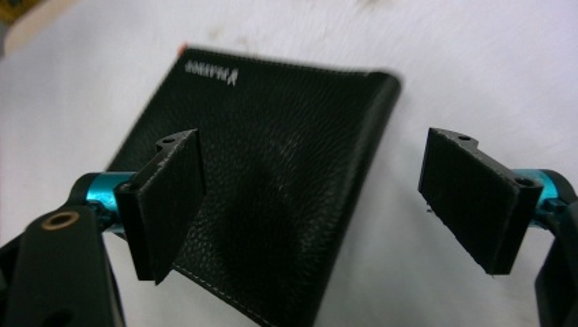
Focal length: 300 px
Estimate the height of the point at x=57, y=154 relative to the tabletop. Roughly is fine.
0 millimeters
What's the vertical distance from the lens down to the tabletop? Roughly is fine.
111 millimeters
